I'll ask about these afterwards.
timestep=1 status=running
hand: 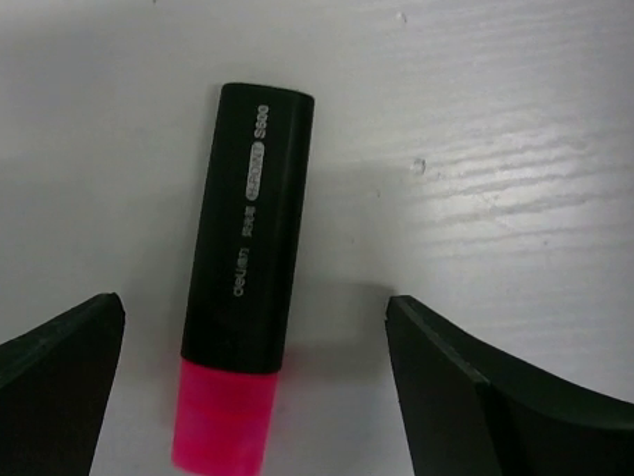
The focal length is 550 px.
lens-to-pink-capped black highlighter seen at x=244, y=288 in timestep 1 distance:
5in
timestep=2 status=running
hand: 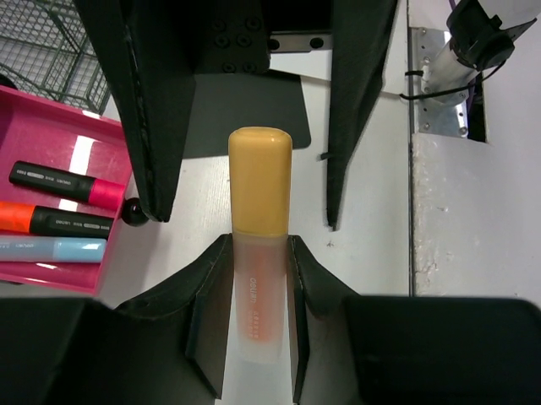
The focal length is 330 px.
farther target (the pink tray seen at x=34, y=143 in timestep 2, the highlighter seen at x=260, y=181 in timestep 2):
the pink tray
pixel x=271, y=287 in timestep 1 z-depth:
5in
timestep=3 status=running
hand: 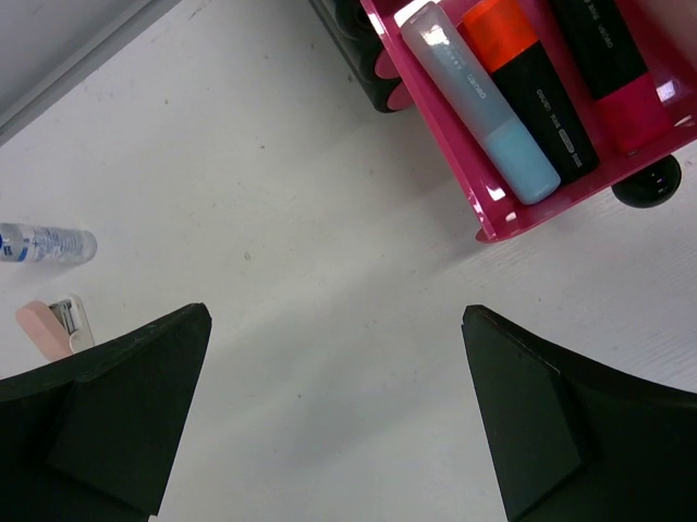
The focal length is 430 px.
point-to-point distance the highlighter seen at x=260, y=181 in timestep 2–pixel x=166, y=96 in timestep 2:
2in
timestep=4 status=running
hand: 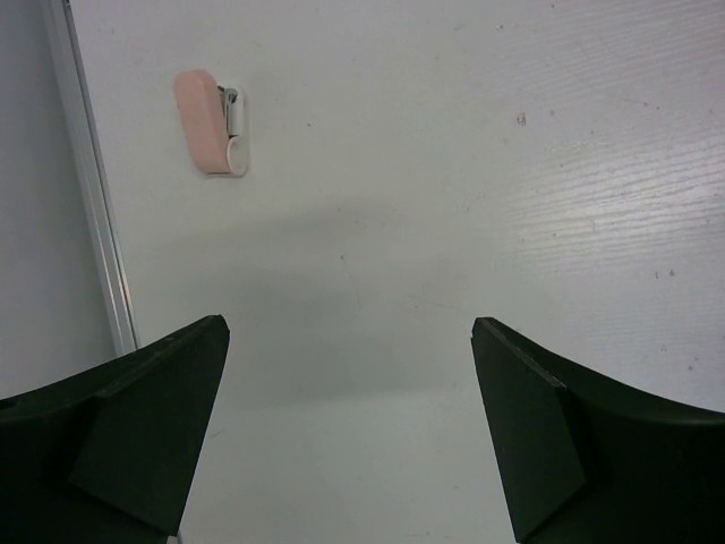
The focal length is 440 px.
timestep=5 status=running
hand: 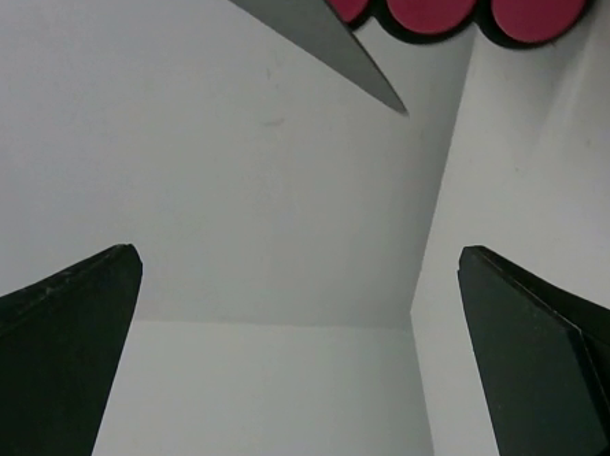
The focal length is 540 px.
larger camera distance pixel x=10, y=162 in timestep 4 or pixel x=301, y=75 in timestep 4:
pixel x=10, y=162 in timestep 4
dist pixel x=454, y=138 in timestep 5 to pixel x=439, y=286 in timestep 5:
7in
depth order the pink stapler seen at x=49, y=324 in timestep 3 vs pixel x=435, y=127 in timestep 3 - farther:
the pink stapler seen at x=49, y=324 in timestep 3
